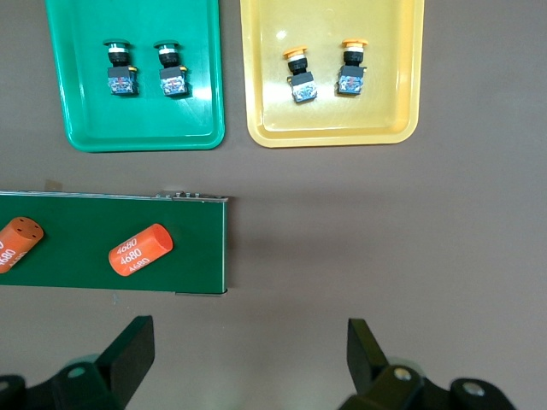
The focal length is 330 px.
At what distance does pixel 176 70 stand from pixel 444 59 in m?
0.415

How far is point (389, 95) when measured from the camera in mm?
529

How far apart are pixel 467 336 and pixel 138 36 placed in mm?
775

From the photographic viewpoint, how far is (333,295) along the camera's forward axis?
598 mm

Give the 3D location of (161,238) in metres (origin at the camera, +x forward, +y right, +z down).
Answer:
(0.488, -0.169, 0.048)

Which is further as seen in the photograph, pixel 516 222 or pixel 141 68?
pixel 516 222

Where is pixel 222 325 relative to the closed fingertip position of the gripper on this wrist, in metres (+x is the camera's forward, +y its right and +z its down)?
(0.448, -0.087, 0.160)

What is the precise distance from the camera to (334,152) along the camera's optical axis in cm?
54.6

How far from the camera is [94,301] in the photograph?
606 millimetres

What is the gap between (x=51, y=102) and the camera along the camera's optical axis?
0.534 metres

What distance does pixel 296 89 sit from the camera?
1.649 feet

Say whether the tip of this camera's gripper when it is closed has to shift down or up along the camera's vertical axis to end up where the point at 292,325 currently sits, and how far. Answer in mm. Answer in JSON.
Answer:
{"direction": "down", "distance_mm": 161}

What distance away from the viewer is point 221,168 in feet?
1.817

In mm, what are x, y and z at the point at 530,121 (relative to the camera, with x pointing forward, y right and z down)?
(532, 414, -138)

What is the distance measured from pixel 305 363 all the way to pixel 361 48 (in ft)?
1.829

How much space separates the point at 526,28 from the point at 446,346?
0.552 metres

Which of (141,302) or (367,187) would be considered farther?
(141,302)

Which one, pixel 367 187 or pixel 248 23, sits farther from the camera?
pixel 367 187

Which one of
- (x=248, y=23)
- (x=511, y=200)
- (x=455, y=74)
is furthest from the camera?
(x=511, y=200)

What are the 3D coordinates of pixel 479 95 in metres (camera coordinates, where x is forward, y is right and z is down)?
(0.525, 0.327, -0.178)

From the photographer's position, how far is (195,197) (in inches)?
19.71

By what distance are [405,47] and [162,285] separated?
0.530 m

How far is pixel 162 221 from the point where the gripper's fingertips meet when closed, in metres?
0.377

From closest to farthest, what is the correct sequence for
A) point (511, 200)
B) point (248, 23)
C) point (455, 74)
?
1. point (248, 23)
2. point (455, 74)
3. point (511, 200)

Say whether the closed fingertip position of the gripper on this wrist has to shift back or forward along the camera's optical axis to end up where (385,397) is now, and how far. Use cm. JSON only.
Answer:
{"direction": "back", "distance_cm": 7.1}

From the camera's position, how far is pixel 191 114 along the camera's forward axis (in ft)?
1.763

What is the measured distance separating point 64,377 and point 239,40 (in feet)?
1.692
